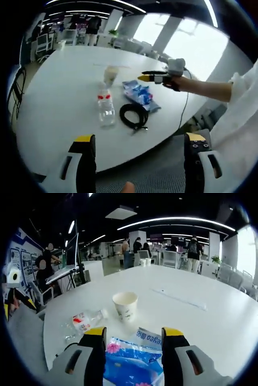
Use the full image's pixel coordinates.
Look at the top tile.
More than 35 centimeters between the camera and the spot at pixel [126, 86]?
Yes
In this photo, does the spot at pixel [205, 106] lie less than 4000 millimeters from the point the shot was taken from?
Yes
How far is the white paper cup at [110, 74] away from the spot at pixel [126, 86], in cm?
Approx. 11.8 centimeters
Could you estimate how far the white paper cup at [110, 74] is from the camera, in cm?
Approx. 34.9 centimeters
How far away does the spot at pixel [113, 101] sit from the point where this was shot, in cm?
Approx. 34.0 centimeters
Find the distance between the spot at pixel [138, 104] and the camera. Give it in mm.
Approx. 361 millimeters
